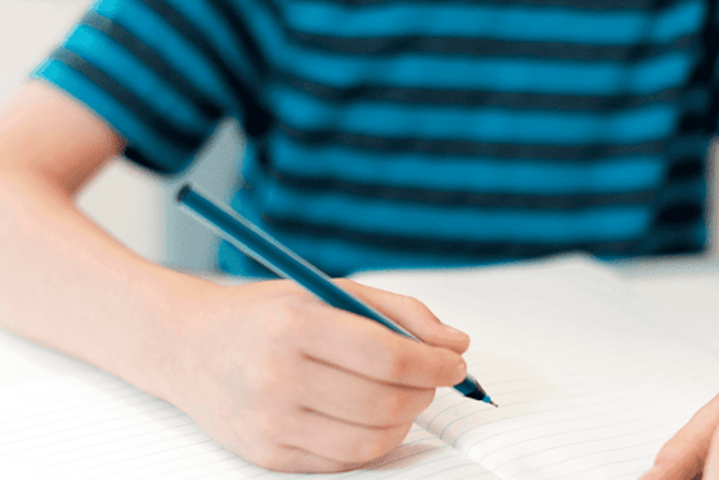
the dark blue pen near (296, 270) depth from viewpoint: 45.7 centimetres
the dark blue pen near (296, 270) measured width: 0.8 centimetres
the dark blue pen near (296, 270) span: 13.2 centimetres
